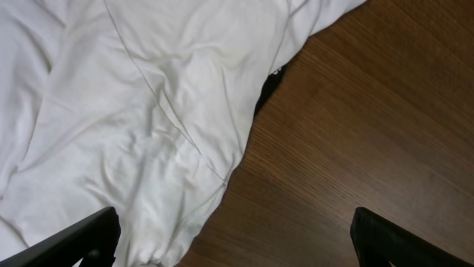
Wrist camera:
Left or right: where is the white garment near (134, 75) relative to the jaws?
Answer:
left
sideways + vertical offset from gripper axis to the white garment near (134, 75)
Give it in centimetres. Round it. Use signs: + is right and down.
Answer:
(-7, -4)
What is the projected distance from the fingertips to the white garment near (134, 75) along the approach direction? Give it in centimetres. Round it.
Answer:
9
